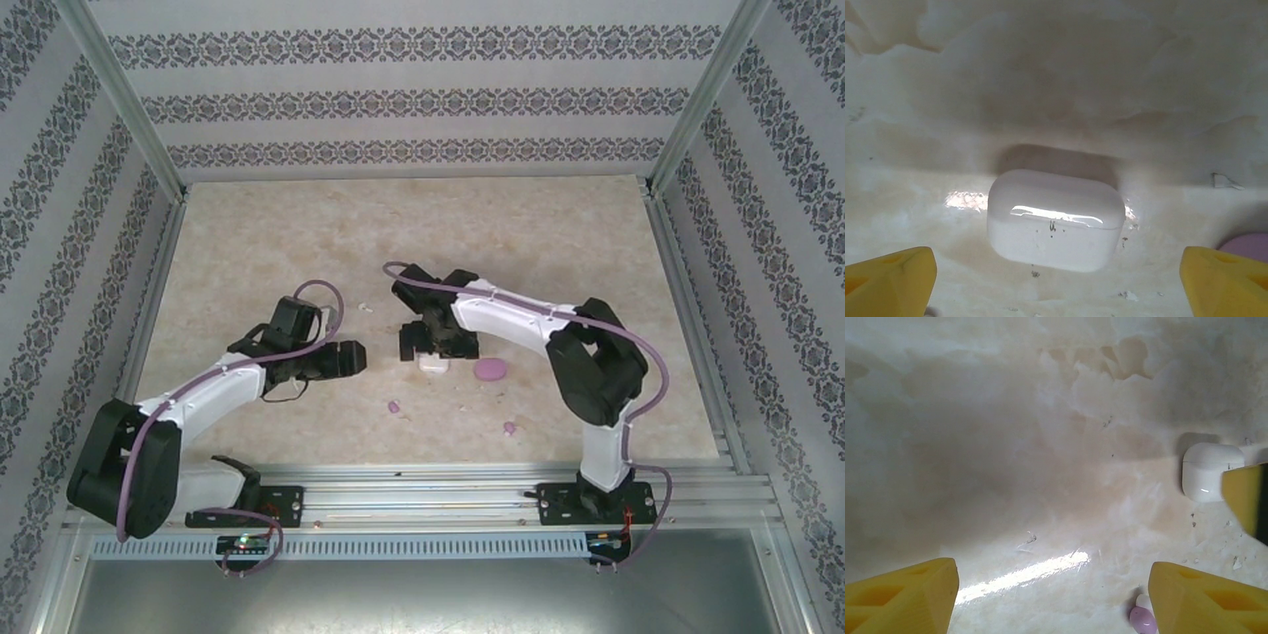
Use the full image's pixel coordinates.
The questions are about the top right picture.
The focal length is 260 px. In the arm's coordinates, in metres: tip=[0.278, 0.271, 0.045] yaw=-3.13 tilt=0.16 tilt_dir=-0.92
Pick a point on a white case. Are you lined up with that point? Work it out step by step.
White case: at (1054, 220)
Going straight down, the gripper lands at: (1061, 233)
Offset right in the image ≈ -0.003 m
Offset up in the image ≈ 0.006 m
Image right, in the arm's axes = (cos(yaw), sin(yaw)) = (cos(-3.13), sin(-3.13)) = (-1.000, -0.012)
Image up, in the arm's axes = (-sin(yaw), cos(yaw)) = (0.012, -1.000)
Move = offset right × image right + offset up × image up = -0.003 × (-1.000, -0.012) + 0.006 × (0.012, -1.000) = (0.003, -0.006) m
Goal = tip + move = (0.278, 0.271) + (0.003, -0.006) = (0.281, 0.265) m
Length of the move = √(0.003² + (-0.006)²) = 0.007 m
Lined up (within 0.02 m)? 0.007 < 0.02, so yes
